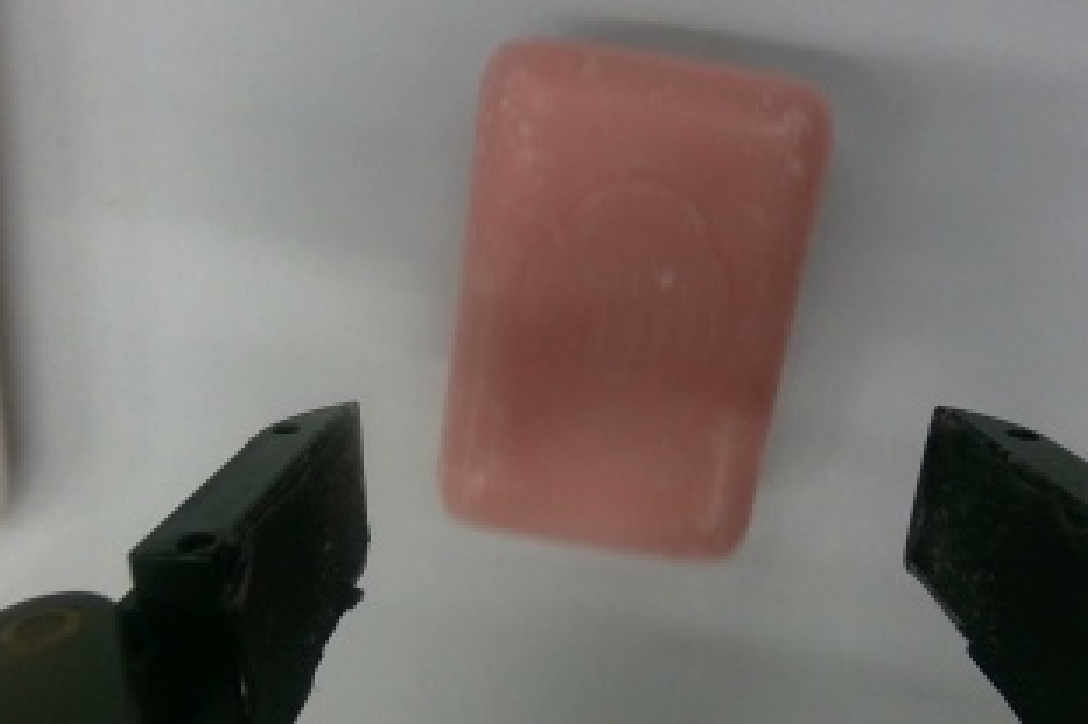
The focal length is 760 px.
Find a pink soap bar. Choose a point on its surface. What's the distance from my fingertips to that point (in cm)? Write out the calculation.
Where the fingertips would meet: at (622, 463), depth ≈ 11.2 cm
Pink soap bar: at (652, 155), depth ≈ 10.8 cm
Ahead = object depth - fingertip depth = 10.8 - 11.2 = -0.4 cm
Right of the fingertips ≈ 0.4 cm
Down from the fingertips ≈ -4.4 cm
Straight-line distance = √(ahead² + right² + down²) = √((-0.4)² + 0.4² + (-4.4)²) = 4.4 cm
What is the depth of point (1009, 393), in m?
0.144
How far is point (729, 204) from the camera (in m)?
0.110
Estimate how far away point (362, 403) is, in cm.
15.2
